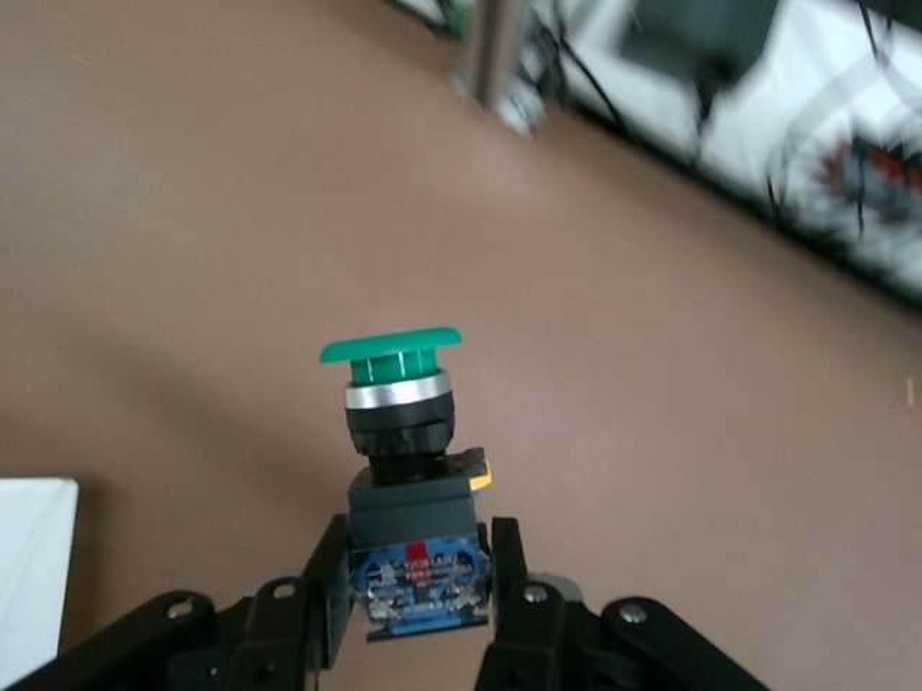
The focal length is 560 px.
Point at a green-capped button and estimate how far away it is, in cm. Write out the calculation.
Position in the image: (385, 359)
Edge pixels: (388, 335), (396, 380)
Size in pixels = sqrt((396 - 388)^2 + (380 - 335)^2) = 46 px
Real size: about 1.2 cm
Distance from the camera = focal length * real size / size in pixels = 560 * 1.2 / 46 = 14.6 cm
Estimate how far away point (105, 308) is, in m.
0.44
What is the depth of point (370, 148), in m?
0.47
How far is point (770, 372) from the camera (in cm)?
46.1
